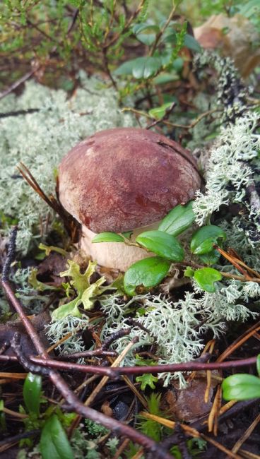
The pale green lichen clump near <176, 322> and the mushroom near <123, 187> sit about 0.063 metres from each other.
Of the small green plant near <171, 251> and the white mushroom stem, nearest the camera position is the small green plant.
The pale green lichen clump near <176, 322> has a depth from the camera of 0.208 metres.
